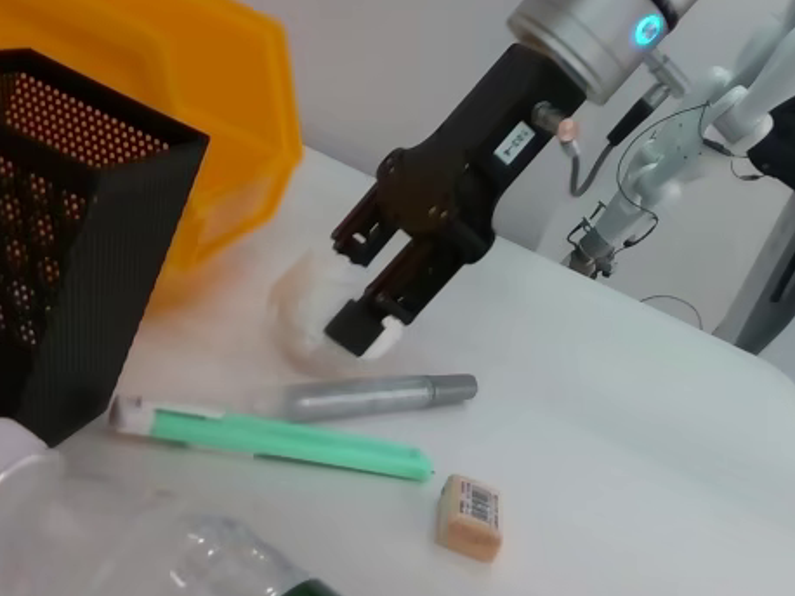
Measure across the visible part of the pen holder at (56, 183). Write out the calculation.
Real size ≈ 12.4 cm
Edges: (64, 66), (64, 438)
Size in the image = 438 - 66 = 372 px
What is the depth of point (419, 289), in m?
0.454
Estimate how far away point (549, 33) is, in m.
0.453
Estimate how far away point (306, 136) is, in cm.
82.3
